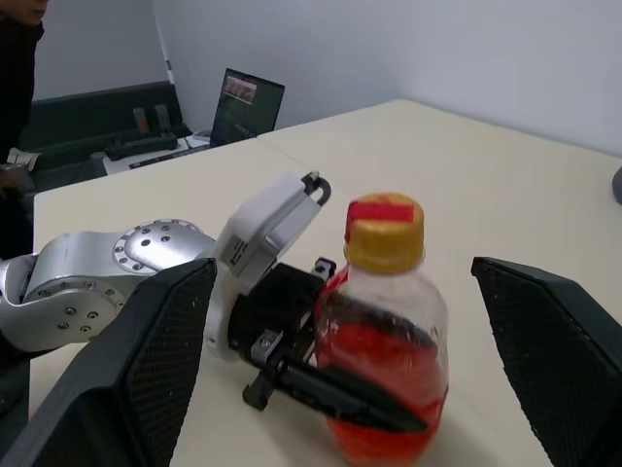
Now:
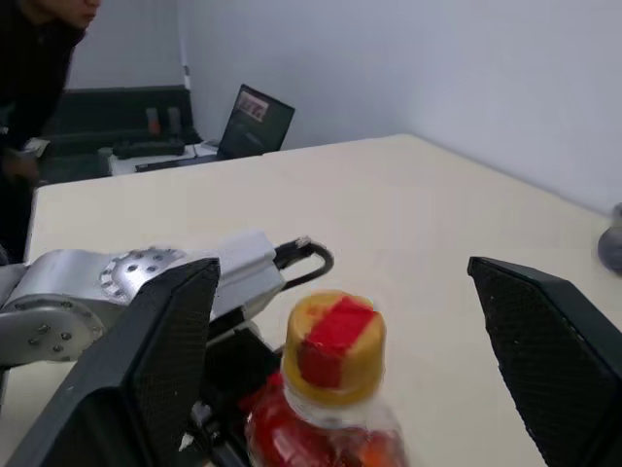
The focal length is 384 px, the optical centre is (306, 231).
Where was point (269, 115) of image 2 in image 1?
[259, 96]
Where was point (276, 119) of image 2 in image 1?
[266, 99]
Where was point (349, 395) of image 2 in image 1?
moved
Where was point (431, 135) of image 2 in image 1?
[427, 97]
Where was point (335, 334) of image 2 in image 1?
moved
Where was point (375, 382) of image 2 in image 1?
moved
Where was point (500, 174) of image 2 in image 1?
[501, 127]
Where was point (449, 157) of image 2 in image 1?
[447, 116]
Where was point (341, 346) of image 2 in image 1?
moved
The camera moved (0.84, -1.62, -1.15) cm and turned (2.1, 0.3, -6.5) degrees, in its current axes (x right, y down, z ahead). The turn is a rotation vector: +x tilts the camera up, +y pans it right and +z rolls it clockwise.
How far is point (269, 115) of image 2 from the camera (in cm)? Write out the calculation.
Match in image 1: (259, 96)
Lens distortion: small
Corrected for the turn = (259, 96) rotated by (-2.1, -0.3, 6.5) degrees = (272, 107)
Disparity in y = 107 − 115 = -8 px, too small to triangulate
Depth ≈ 101.3 cm
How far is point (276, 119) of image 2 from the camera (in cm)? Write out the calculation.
Match in image 1: (266, 99)
Lens distortion: small
Corrected for the turn = (266, 99) rotated by (-2.1, -0.3, 6.5) degrees = (279, 111)
Disparity in y = 111 − 119 = -8 px, too small to triangulate
Depth ≈ 99.5 cm
